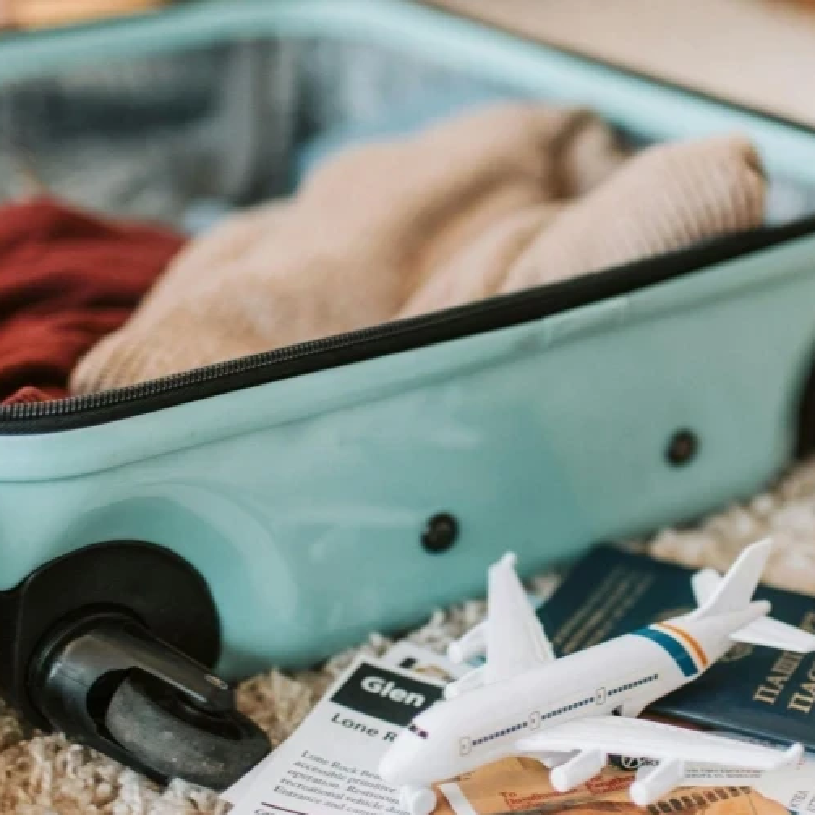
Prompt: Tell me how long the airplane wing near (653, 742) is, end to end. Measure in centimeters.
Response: 8.2

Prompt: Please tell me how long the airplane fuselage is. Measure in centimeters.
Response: 12.6

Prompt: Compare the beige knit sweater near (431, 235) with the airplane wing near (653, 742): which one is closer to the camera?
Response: airplane wing

